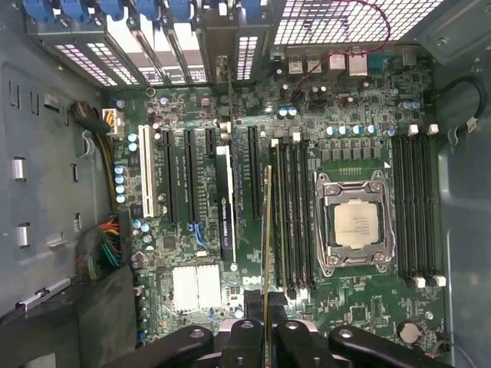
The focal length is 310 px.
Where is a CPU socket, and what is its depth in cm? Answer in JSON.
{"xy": [357, 225], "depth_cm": 29.6}
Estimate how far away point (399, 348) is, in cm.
10.1
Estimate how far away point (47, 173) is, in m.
0.200
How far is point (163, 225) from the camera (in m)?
0.295
